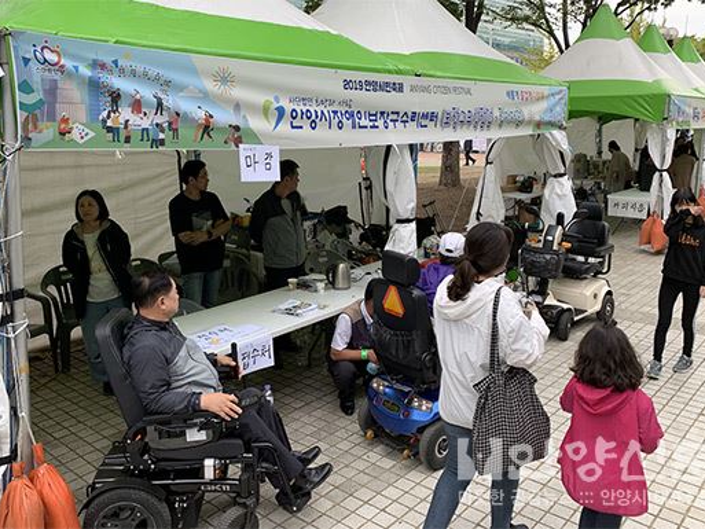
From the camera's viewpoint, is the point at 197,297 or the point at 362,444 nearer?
the point at 362,444

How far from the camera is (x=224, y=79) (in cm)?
345

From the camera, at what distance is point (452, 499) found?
2838 mm

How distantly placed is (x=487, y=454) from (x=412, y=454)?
140 centimetres

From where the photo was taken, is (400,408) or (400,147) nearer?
(400,408)

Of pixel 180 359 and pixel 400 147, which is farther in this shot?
pixel 400 147

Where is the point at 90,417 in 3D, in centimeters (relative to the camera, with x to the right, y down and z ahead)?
(-184, 107, 452)

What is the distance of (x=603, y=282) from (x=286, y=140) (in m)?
4.19

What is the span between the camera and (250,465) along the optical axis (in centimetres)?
298

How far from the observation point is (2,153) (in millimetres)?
2628

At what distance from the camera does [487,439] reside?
263cm

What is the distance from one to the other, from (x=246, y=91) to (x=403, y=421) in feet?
6.86

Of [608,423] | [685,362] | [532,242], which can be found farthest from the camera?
[532,242]

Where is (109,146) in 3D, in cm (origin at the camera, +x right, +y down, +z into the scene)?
(-113, -55, 298)

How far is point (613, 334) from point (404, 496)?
1.62 meters

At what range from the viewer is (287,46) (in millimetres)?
4033

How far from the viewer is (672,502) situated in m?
3.56

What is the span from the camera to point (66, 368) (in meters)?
5.27

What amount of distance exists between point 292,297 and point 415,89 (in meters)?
1.83

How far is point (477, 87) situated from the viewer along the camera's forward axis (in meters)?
5.64

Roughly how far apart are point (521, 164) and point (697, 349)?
905cm

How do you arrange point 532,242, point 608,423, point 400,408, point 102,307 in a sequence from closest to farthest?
point 608,423
point 400,408
point 102,307
point 532,242

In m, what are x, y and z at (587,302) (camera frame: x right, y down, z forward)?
(2.28, 0.37, 6.39)
